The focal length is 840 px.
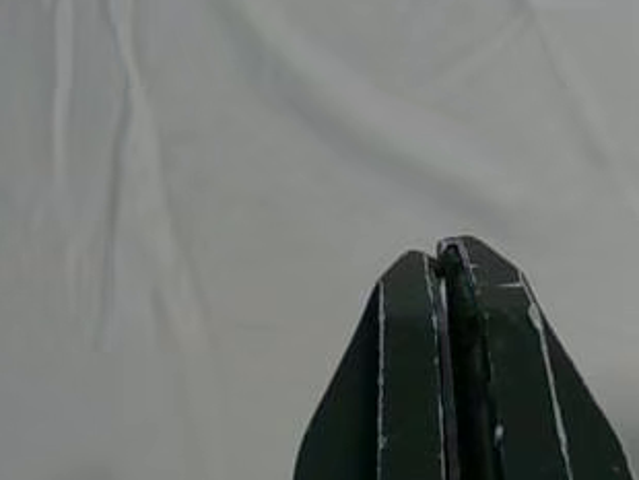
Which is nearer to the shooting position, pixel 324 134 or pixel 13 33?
pixel 324 134

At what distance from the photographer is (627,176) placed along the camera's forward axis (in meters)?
0.416

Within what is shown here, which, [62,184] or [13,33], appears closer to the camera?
[62,184]

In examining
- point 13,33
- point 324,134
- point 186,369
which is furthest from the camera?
point 13,33

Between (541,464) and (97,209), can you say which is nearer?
(541,464)

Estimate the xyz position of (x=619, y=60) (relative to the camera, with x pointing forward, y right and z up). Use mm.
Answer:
(454, 170, 102)

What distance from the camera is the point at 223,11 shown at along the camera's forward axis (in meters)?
0.532

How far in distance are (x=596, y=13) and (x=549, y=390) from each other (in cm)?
45.0

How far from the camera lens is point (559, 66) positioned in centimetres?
46.1

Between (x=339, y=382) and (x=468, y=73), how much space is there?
1.345 feet

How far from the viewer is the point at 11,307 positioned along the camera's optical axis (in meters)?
0.442

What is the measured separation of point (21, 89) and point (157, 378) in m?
0.222

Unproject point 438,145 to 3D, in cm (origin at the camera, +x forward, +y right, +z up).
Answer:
(44.8, 6.5, 5.2)

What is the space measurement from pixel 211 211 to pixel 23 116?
0.146 m

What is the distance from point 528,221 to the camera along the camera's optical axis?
0.415m

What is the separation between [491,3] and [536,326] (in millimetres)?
450

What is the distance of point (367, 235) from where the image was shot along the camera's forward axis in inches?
16.86

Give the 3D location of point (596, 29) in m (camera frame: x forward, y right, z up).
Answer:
(0.469, 0.162, 0.123)

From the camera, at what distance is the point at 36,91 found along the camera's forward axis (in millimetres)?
520

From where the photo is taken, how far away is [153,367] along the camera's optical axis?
1.352ft

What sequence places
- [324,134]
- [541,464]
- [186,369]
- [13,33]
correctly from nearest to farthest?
1. [541,464]
2. [186,369]
3. [324,134]
4. [13,33]

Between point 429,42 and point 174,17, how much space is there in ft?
0.554

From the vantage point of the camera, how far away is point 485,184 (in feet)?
1.413
